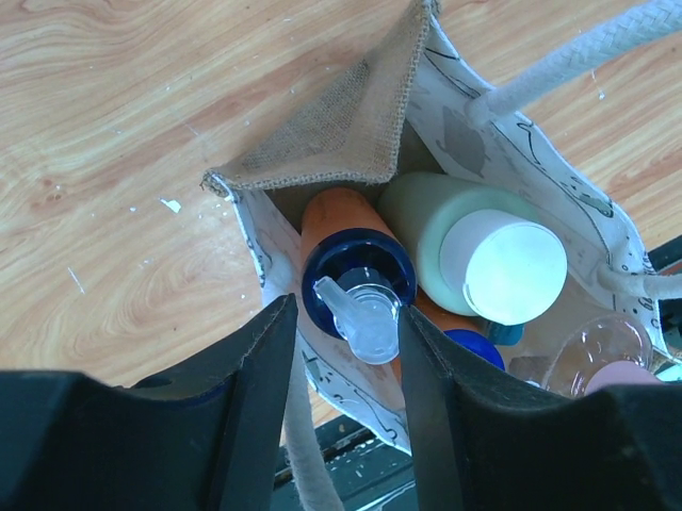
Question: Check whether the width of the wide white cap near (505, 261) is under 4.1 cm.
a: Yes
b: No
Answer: b

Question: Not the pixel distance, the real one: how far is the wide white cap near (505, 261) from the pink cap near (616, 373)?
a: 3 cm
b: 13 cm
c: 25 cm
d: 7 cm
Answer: d

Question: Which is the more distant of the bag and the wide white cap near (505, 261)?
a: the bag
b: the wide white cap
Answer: a

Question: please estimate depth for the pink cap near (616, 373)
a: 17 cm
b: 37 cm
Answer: a

